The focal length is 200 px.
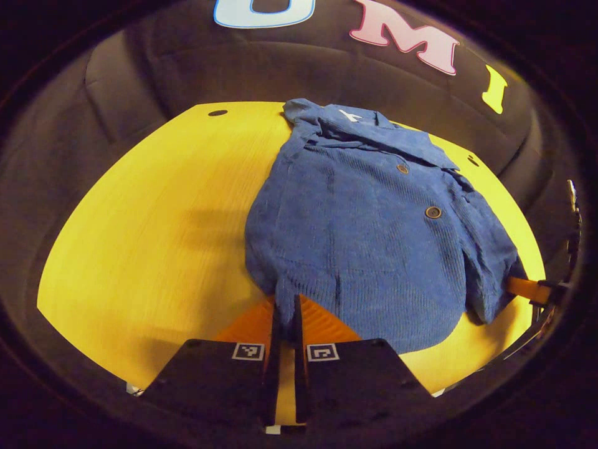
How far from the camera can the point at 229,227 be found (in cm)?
21.1

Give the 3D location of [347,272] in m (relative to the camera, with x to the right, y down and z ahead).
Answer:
(0.046, 0.051, 0.181)

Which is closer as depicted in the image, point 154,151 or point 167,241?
point 167,241

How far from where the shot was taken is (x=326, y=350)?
75 mm

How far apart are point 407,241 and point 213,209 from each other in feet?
0.78

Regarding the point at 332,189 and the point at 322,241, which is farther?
the point at 332,189

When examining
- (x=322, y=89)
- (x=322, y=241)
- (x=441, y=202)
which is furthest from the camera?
(x=322, y=89)

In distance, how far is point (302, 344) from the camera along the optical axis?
8.3cm

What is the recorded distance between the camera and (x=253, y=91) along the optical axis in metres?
0.49

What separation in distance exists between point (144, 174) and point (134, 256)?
0.19 meters

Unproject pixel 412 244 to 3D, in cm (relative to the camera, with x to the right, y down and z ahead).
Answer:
(13.6, 2.5, 20.9)

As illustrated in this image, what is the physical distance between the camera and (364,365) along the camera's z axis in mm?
61

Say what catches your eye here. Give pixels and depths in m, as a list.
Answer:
- table (149,231): 0.196 m
- jacket (367,231): 0.219 m

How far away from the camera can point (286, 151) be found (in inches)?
12.04

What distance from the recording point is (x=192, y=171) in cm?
27.3

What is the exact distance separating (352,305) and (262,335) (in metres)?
0.09

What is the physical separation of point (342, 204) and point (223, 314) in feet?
0.64

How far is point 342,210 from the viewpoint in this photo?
0.778 feet
